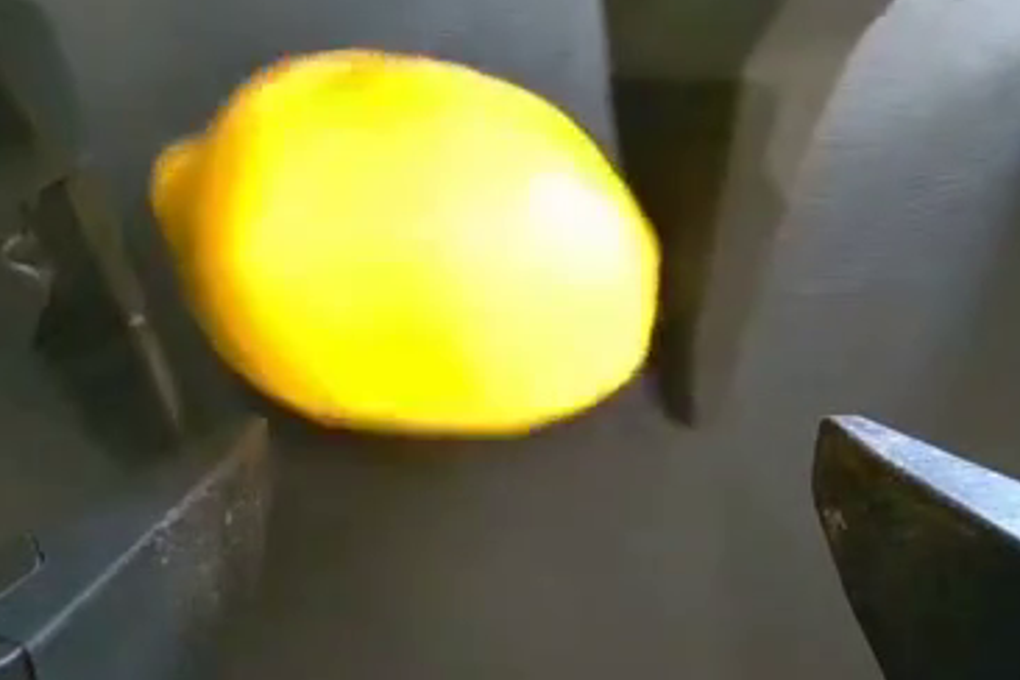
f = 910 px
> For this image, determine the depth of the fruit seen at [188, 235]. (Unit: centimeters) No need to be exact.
12 centimeters
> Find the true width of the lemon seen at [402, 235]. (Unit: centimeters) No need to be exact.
7 centimeters
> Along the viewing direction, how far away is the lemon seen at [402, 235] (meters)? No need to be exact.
0.11 meters
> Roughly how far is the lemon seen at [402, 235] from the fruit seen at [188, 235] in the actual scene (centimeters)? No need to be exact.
3 centimeters
